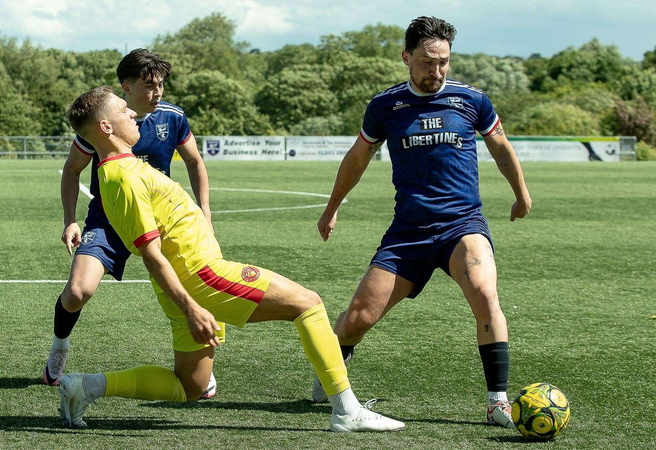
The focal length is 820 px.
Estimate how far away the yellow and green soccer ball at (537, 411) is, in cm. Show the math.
Edges: (511, 411), (570, 411)
Actual size ≈ 28.7 cm
Size in the image = 570 − 511 = 59 px
Distance from the camera = focal length × actual size / size in the image = 820 × 28.7 / 59 = 398.9 cm
